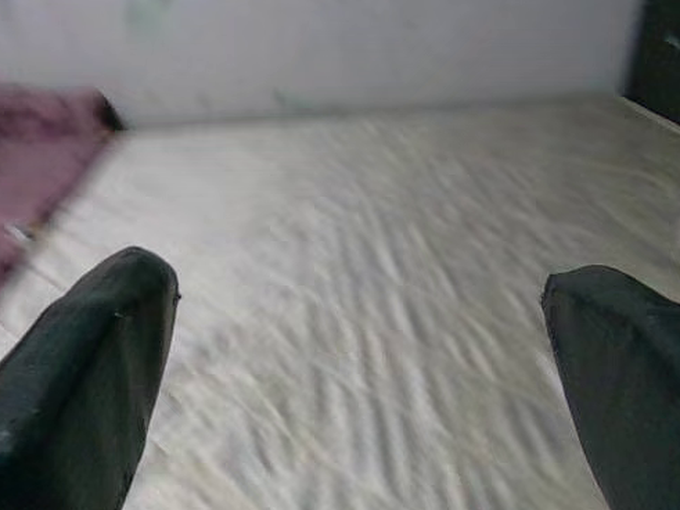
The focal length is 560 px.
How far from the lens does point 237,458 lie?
21.43 inches

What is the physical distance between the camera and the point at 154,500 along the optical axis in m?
0.51

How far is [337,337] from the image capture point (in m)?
0.69

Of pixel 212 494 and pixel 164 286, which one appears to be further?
pixel 212 494

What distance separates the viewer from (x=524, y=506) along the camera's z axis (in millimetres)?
495

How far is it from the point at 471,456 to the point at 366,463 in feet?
0.33

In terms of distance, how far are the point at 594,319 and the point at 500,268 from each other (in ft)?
2.45

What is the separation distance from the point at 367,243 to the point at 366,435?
36.8 cm

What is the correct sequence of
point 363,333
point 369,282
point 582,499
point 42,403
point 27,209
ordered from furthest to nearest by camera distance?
point 27,209 → point 369,282 → point 363,333 → point 582,499 → point 42,403

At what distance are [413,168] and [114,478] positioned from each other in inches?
41.85

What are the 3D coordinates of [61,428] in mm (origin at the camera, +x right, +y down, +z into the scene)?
(-30, 19, 60)

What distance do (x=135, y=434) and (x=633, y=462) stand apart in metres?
0.07

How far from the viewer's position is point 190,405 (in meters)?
0.60

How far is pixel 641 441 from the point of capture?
3.03 inches

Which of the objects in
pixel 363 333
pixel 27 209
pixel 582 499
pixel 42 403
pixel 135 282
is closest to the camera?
pixel 42 403

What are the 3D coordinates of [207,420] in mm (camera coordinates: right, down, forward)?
(-140, 174, 586)

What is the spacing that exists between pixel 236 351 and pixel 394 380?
0.19 metres

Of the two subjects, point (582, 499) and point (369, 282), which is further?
point (369, 282)

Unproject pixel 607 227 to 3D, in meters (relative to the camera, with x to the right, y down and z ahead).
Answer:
(0.415, -0.042, 0.898)

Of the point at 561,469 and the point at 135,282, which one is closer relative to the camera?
the point at 135,282

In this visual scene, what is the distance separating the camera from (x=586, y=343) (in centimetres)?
9.1

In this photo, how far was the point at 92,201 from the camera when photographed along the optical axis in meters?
1.03

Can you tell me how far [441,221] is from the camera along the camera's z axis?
0.93 m
